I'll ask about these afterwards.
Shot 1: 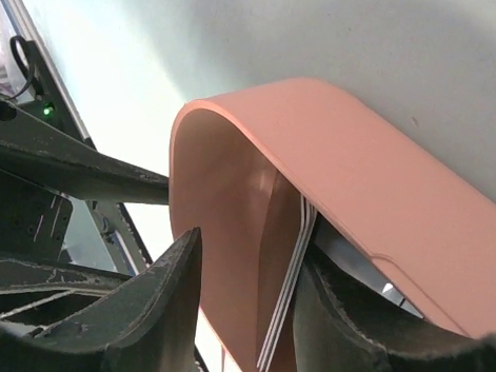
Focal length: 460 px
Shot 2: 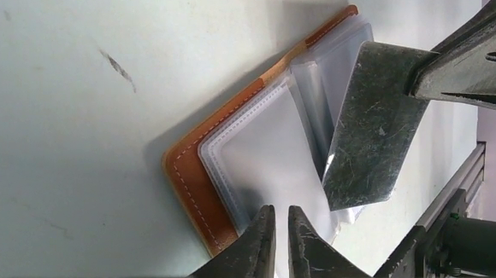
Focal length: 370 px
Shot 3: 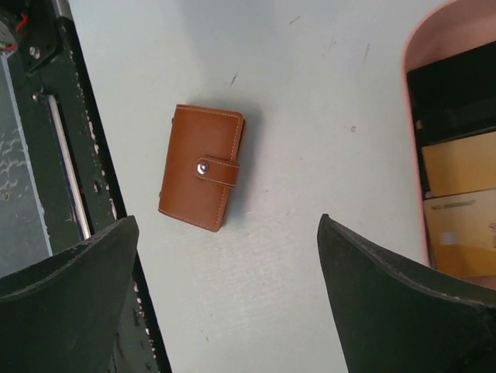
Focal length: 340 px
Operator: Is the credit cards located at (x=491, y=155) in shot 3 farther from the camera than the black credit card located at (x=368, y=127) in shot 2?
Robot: yes
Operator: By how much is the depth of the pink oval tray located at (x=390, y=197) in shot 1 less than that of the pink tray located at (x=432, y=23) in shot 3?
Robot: 105 mm
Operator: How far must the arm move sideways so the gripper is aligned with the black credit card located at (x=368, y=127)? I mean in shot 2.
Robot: 43 mm to the right
